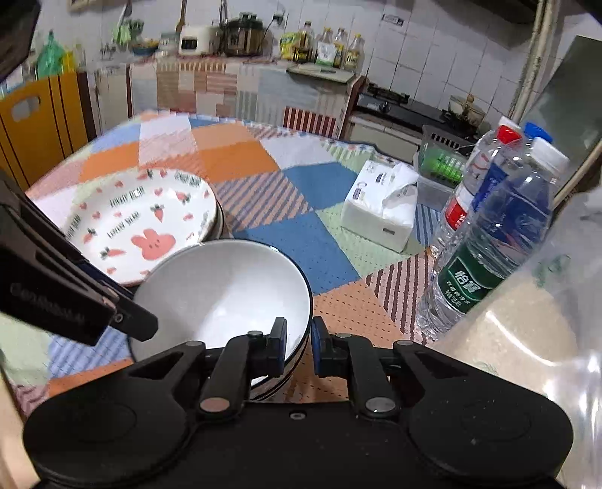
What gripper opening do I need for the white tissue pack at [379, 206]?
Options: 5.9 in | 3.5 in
3.5 in
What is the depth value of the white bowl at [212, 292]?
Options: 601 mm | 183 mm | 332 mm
183 mm
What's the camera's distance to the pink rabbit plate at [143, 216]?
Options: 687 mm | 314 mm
314 mm
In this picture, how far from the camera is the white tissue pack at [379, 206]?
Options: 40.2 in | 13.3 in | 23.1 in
13.3 in
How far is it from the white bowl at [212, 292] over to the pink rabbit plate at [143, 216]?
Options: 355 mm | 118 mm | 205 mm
205 mm
